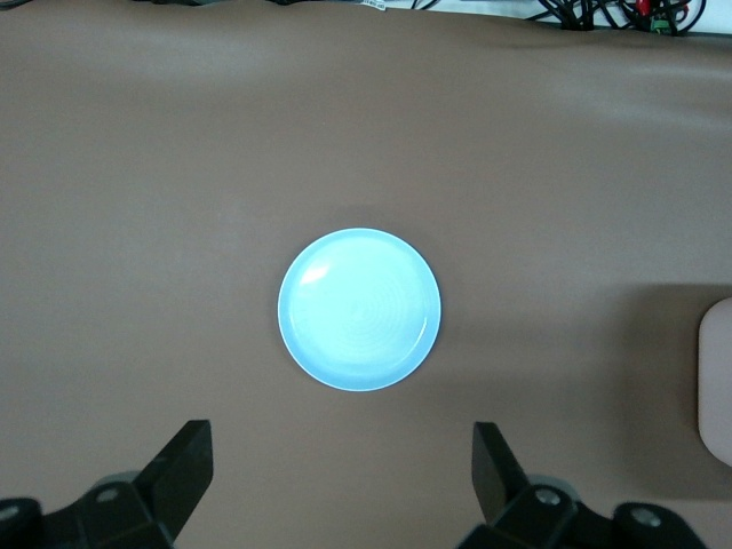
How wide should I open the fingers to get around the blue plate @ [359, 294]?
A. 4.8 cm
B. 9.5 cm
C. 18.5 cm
C
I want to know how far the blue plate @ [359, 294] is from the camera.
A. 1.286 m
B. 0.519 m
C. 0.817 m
B
